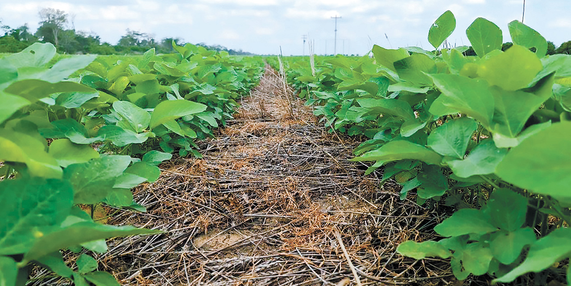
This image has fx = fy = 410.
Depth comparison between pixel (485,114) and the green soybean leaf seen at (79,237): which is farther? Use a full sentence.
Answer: Of pixel (485,114) and the green soybean leaf seen at (79,237), the more remote from the camera is pixel (485,114).
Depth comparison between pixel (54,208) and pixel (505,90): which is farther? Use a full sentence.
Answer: Of pixel (54,208) and pixel (505,90), the more remote from the camera is pixel (505,90).
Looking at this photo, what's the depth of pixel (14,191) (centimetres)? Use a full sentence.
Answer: Along the camera's viewing axis, pixel (14,191) is 29cm out.
